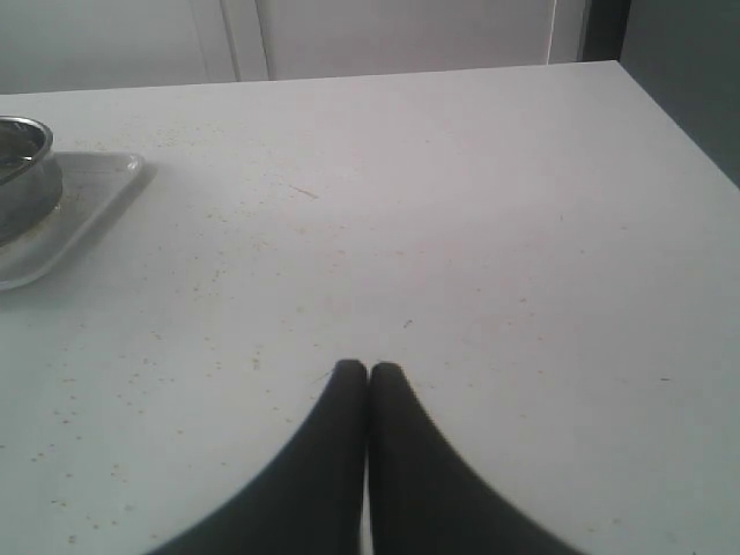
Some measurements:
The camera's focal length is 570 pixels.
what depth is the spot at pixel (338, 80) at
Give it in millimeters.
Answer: 686
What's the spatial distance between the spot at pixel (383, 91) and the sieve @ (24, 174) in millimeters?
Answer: 368
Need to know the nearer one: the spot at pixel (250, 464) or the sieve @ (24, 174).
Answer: spot at pixel (250, 464)
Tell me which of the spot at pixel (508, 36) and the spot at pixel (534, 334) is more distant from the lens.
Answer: spot at pixel (508, 36)
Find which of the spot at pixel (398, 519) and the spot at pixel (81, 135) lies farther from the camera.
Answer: spot at pixel (81, 135)
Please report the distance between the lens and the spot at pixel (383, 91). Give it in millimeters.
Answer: 645
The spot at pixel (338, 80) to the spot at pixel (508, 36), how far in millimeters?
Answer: 234
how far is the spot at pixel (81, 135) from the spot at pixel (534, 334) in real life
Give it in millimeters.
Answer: 516
